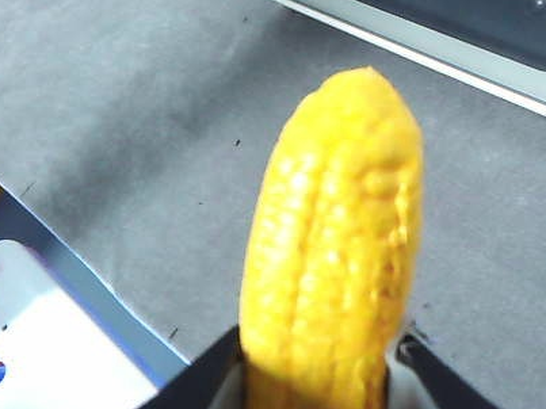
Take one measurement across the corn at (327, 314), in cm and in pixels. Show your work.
Actual span ~ 3.0 cm
Edge pixels: (241, 300), (399, 326)
Span in the image = sqrt((399 - 241)**2 + (326 - 300)**2) = 160 px
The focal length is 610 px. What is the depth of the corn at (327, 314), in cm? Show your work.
Depth = focal length * actual span / span in the image = 610 * 3.0 / 160 = 11.4 cm
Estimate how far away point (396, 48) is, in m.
0.44
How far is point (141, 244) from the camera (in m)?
0.49
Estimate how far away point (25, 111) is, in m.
0.60
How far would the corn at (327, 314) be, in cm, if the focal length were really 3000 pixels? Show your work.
Depth = focal length * actual span / span in the image = 3000 * 3.0 / 160 = 56.2 cm
